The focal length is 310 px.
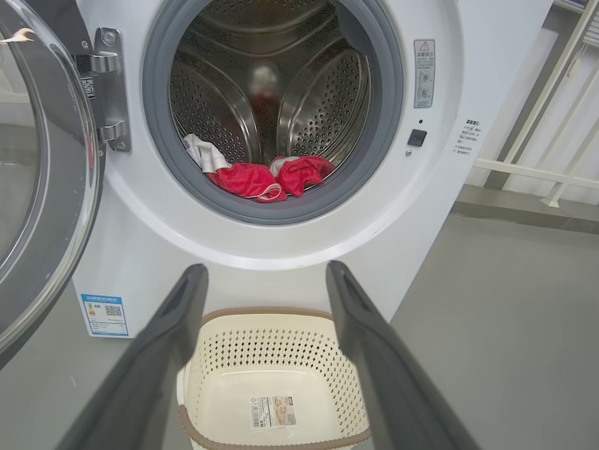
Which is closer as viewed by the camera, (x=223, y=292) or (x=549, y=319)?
(x=223, y=292)

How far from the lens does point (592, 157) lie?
1.570m

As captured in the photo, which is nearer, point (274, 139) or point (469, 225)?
point (274, 139)

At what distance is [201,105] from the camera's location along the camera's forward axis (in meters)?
0.655

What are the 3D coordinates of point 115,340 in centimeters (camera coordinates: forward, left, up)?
(55.2, 35.7, -22.5)

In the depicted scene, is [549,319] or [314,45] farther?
[549,319]

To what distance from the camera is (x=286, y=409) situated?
0.533 metres

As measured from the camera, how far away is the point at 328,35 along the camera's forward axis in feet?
2.108

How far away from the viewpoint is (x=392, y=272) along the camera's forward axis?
53.9 cm

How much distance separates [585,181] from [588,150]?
169mm

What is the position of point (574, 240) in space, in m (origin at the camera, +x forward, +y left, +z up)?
(1.565, -1.364, -0.076)

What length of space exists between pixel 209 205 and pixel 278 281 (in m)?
0.183

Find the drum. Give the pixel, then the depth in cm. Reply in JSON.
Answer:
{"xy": [326, 100], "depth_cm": 72.4}

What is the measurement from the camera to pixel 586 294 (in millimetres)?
1215

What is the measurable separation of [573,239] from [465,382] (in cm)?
133.6

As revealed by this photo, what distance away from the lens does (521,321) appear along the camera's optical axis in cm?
96.5

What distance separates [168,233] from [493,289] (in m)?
1.102

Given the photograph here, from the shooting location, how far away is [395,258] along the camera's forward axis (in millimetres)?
527
